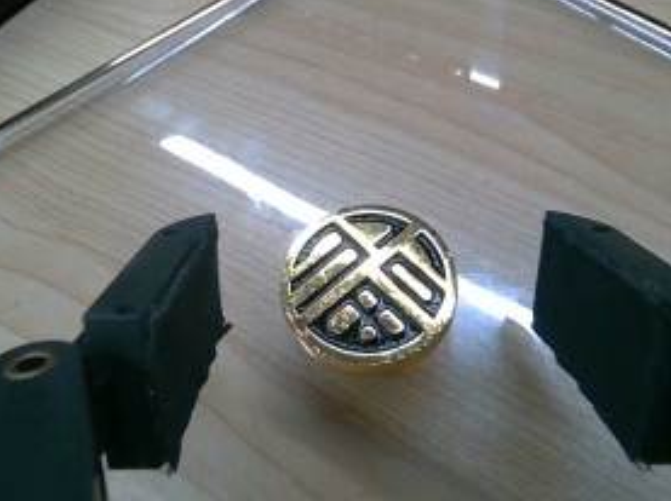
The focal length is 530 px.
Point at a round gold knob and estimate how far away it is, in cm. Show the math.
Pixel: (366, 277)
Opposite edges: (282, 289), (456, 289)
Size in the image = 456 - 282 = 174 px
Real size ≈ 3.3 cm
Distance from the camera = focal length * real size / size in the image = 530 * 3.3 / 174 = 10.1 cm
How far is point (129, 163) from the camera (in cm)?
15.9
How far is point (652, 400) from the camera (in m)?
0.07
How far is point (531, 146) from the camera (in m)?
0.14
